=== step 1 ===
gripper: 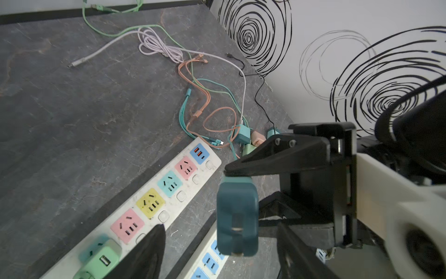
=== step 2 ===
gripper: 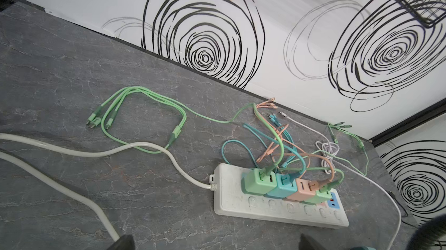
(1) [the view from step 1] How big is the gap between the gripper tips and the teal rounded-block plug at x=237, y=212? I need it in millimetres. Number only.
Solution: 15
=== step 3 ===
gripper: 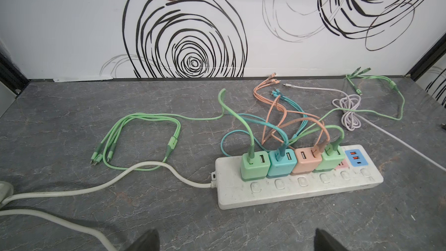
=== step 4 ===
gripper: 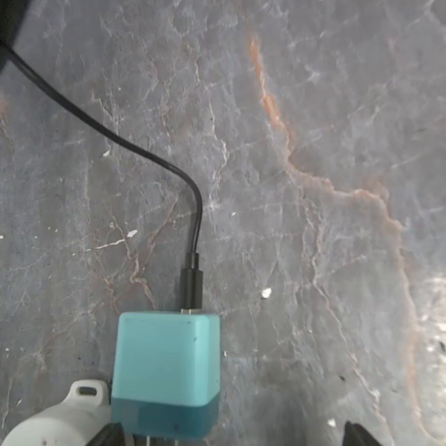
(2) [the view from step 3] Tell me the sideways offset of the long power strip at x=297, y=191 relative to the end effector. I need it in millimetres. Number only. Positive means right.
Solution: 102
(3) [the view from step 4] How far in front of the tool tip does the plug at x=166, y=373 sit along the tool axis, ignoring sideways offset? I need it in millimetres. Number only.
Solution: 27
